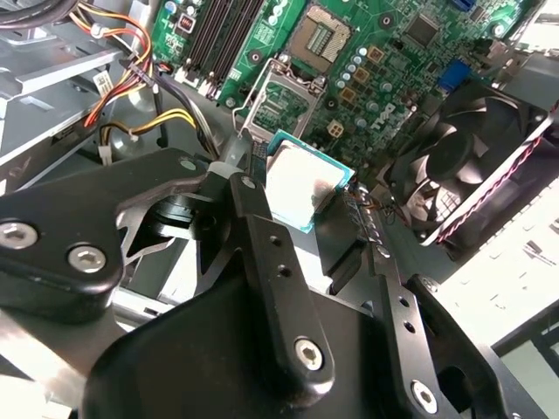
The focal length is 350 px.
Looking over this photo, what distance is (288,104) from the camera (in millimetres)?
300

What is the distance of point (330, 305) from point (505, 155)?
0.480 feet

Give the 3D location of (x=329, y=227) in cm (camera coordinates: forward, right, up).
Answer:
(14.6, 2.2, -0.8)

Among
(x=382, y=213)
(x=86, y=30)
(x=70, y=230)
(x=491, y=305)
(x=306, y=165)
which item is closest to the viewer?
(x=70, y=230)

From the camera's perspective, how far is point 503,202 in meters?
0.186

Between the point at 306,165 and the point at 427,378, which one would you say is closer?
the point at 427,378

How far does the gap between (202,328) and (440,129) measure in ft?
0.797

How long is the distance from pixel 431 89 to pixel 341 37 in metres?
0.089

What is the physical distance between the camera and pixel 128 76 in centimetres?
25.2

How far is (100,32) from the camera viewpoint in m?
0.243

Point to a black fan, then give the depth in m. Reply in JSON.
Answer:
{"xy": [464, 167], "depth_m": 0.205}

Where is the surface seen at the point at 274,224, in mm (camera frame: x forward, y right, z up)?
(97, -1, -5)

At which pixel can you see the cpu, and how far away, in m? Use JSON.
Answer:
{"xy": [301, 187], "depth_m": 0.150}

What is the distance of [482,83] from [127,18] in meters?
0.253

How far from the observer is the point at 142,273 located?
0.222 metres

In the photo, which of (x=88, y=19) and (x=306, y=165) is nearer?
(x=306, y=165)

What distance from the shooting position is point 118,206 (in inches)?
3.10

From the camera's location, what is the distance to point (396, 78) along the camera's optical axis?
28.7 cm

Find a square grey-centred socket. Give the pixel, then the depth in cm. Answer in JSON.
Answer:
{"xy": [320, 37], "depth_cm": 27.1}

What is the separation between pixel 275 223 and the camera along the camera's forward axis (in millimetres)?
98
